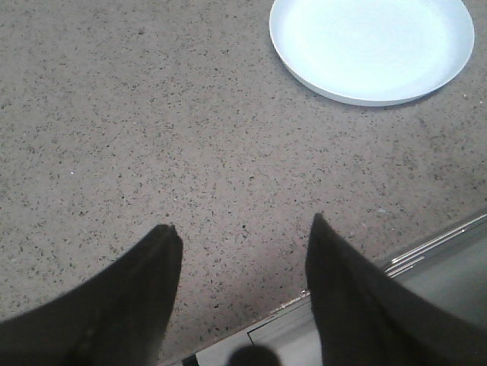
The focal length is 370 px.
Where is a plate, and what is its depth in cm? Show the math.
Pixel: (361, 52)
Edge pixels: (278, 52), (471, 52)
Size in the image = 471 − 278 = 193 px
Physical size ≈ 16.5 cm
Distance from the camera = focal length × physical size / size in the image = 370 × 16.5 / 193 = 31.6 cm
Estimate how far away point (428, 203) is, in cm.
28.1
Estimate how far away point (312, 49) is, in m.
0.355
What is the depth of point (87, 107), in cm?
34.2
